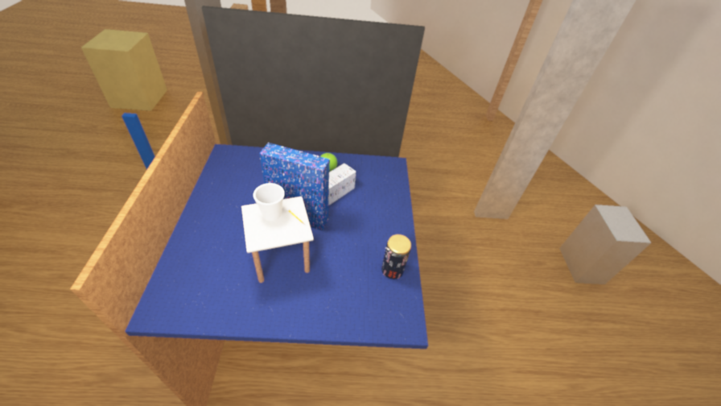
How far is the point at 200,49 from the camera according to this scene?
2037 millimetres

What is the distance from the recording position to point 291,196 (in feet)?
3.968

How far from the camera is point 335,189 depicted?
4.453ft

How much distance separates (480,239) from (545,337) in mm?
734

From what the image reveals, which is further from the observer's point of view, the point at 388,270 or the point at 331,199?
the point at 331,199

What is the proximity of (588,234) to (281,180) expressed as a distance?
2.044 meters

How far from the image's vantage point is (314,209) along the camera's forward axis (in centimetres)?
122.1

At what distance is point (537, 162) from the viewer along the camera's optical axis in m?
2.297

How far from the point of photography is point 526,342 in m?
2.043

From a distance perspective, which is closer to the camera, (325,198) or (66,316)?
(325,198)

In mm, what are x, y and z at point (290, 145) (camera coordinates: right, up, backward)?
(-368, 304, -1877)

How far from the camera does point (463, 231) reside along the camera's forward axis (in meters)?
2.585

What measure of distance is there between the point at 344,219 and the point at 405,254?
0.337 meters

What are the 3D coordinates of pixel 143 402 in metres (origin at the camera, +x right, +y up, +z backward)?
(-1.028, -0.944, -1.684)

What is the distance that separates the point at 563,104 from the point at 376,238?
1457 mm

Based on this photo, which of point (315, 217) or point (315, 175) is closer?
point (315, 175)

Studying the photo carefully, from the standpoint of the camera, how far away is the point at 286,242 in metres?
1.017
